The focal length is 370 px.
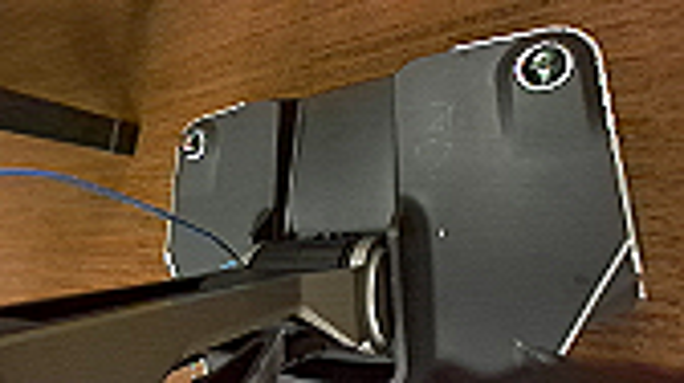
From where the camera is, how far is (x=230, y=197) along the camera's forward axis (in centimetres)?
58.8

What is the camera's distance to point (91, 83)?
1.212 meters

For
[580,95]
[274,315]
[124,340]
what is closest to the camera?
[124,340]

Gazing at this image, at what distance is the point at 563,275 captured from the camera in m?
0.367

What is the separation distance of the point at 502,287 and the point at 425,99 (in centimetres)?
23.9

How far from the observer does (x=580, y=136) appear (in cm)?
38.2

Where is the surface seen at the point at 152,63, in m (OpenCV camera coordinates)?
(-0.527, -0.359, 1.028)

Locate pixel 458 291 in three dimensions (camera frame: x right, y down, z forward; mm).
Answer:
(128, 110, 403)

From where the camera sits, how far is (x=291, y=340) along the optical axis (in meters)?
0.329

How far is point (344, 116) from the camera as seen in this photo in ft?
1.871

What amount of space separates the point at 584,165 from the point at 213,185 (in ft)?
1.698

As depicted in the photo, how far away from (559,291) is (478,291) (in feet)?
0.251

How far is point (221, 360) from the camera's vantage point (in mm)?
475

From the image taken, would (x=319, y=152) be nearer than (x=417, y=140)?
No

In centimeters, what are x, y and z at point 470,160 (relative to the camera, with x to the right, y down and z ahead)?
(15.0, -3.5, 42.7)

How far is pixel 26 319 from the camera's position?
17.6cm

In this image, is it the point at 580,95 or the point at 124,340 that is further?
the point at 580,95

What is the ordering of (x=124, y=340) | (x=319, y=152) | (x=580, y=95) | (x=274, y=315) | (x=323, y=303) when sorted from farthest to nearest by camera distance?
(x=319, y=152) > (x=580, y=95) > (x=323, y=303) > (x=274, y=315) > (x=124, y=340)

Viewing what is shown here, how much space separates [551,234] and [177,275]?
0.555 meters

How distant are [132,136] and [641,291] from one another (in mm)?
1217

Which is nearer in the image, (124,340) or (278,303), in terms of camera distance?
(124,340)

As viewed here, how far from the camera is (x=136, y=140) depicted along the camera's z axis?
111.4 cm

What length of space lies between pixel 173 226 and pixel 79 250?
731mm
